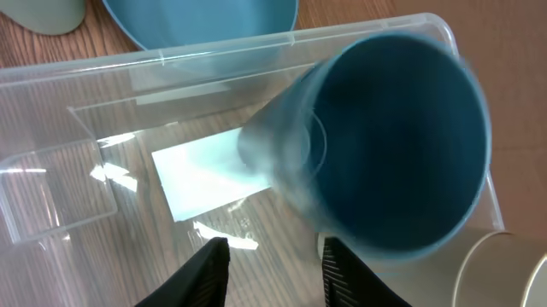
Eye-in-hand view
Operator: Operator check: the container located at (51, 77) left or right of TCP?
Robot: My answer: left.
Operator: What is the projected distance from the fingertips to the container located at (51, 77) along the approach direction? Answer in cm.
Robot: That'd be 5.9 centimetres.
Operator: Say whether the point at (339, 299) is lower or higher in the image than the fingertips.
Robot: In the image, the point at (339, 299) appears lower than the fingertips.
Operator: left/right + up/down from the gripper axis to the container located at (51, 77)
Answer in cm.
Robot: It's 10.3 centimetres to the left and 5.0 centimetres up in the gripper's frame.
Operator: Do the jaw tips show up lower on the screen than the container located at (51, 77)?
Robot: Yes.
